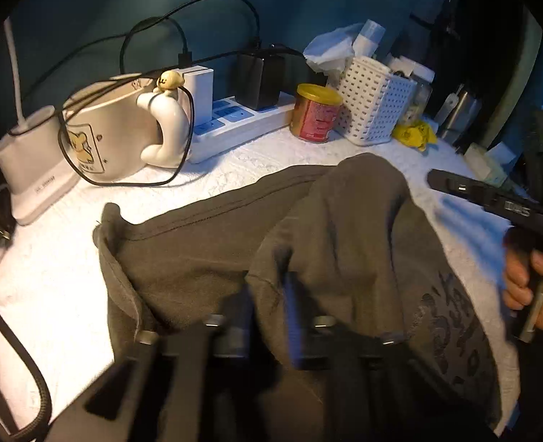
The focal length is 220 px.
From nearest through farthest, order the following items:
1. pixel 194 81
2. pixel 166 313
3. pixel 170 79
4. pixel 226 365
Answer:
pixel 226 365 → pixel 166 313 → pixel 170 79 → pixel 194 81

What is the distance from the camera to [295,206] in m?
0.159

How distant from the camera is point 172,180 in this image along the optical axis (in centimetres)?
18.1

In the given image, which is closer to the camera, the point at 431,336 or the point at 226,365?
the point at 226,365

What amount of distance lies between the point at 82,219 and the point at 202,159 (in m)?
0.127

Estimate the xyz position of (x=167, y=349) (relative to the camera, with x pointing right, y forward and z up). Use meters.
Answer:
(-0.036, 0.061, -0.044)

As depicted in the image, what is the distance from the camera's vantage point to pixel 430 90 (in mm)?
248

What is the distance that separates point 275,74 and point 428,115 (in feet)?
1.425

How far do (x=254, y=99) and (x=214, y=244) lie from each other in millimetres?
176

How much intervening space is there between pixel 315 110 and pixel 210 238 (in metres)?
0.183

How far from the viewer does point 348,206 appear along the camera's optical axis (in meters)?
0.160

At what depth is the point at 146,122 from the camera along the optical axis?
0.156 metres

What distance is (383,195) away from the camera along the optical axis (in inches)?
6.68

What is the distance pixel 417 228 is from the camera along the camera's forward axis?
169mm

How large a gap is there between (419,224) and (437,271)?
0.048 m

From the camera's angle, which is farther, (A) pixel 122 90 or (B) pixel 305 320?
(A) pixel 122 90

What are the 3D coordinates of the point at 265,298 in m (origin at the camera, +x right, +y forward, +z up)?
(-0.003, 0.105, -0.038)

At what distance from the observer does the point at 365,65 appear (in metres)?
0.201

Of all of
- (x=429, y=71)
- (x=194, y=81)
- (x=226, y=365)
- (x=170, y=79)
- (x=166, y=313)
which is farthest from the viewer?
(x=429, y=71)

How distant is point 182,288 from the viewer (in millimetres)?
116

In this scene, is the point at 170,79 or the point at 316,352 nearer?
the point at 316,352

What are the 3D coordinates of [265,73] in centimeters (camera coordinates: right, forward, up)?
(-0.6, 19.9, 15.8)

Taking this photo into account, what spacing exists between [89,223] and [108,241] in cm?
5.0
